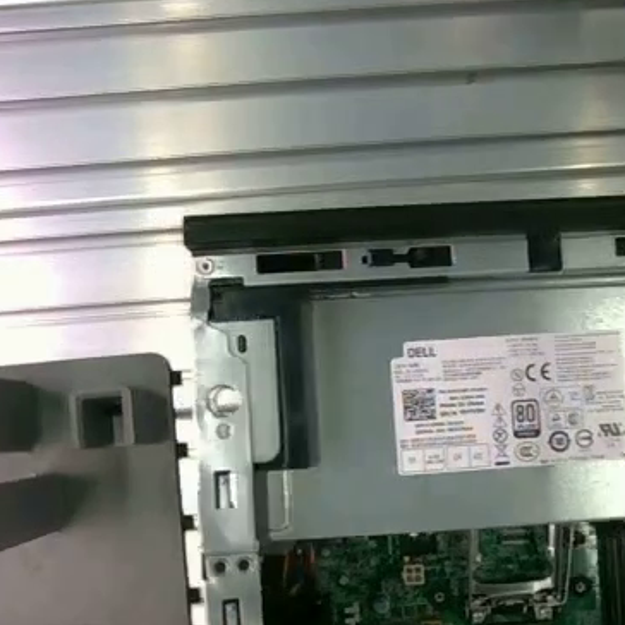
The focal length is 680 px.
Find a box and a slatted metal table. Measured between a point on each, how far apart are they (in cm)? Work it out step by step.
Box: pixel (469, 404), depth ~ 21.9 cm
Slatted metal table: pixel (316, 93), depth ~ 38.6 cm
Difference in the image plane ~ 18.2 cm
Depth difference = 38.6 - 21.9 = 16.7 cm
Straight-line distance = sqrt(difference in the image plane**2 + depth difference**2) = sqrt(18.2**2 + 16.7**2) = 24.7 cm
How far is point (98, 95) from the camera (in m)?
0.385
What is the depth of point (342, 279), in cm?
21.1
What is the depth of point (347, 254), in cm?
21.1
